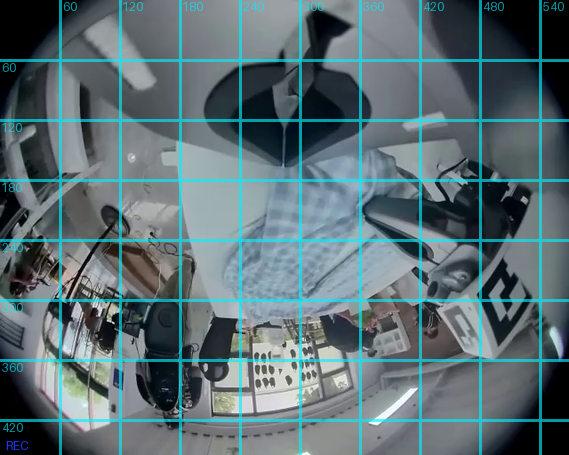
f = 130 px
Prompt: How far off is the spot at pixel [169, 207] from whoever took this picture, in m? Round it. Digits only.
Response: 0.92

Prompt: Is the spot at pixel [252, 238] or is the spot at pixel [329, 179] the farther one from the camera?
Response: spot at pixel [252, 238]

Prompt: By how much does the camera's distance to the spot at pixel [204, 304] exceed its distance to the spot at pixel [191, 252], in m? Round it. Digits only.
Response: 1.15

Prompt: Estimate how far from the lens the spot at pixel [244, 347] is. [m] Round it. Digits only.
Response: 2.58

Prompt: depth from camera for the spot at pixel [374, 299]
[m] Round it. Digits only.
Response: 1.11

